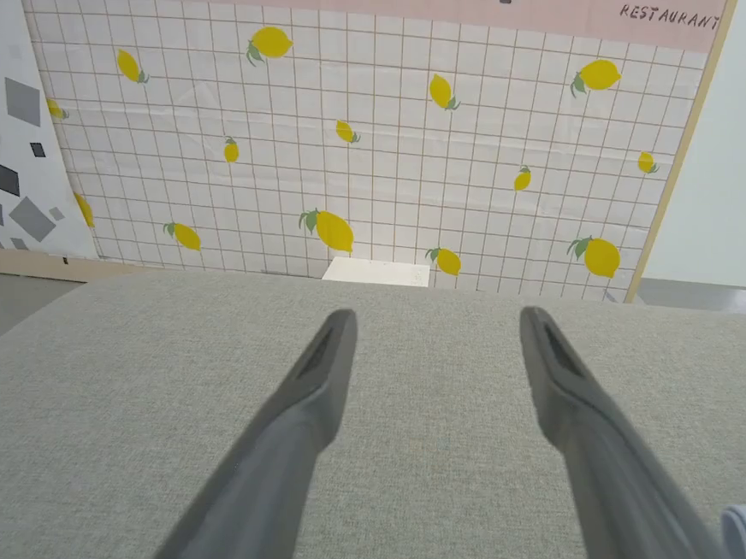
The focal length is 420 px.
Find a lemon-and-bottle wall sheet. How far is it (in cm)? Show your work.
Position in the image: (262, 161)
Edges: (56, 124), (669, 171)
Size in pixels = √((669 − 56)² + (171 − 124)²) = 615 px
Real size ≈ 124.1 cm
Depth = focal length × real size ÷ size in pixels = 420 × 124.1 ÷ 615 = 84.8 cm
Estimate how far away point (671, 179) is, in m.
0.814
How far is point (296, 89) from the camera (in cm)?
77.4
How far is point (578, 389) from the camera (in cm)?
8.9
